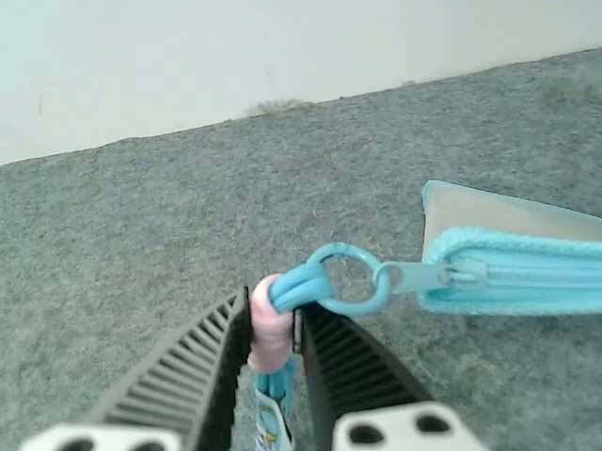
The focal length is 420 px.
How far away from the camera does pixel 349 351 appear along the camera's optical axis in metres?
0.10

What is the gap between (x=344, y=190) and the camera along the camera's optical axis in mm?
321

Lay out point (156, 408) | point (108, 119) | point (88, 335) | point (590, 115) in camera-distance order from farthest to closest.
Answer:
point (108, 119), point (590, 115), point (88, 335), point (156, 408)

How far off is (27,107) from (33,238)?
133 millimetres

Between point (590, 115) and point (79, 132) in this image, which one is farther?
point (79, 132)

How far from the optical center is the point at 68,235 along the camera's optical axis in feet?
1.09

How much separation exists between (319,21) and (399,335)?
276 millimetres

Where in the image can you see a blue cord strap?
(293, 287)

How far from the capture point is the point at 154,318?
0.27m

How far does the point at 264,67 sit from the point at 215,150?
9.0 cm

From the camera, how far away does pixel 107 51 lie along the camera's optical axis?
36.3 cm

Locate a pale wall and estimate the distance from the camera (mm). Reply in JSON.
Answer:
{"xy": [188, 56], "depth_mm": 376}

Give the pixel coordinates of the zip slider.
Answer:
(419, 276)

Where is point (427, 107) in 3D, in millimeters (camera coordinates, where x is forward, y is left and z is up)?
(373, -112, 107)

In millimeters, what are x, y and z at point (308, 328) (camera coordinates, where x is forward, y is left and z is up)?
(111, -2, -26)

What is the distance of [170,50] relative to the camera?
0.37 metres

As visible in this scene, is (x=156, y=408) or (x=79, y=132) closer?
(x=156, y=408)

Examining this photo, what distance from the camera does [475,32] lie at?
39.1 centimetres

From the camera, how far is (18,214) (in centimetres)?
35.6

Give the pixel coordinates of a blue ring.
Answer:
(344, 279)

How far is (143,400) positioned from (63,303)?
237 mm
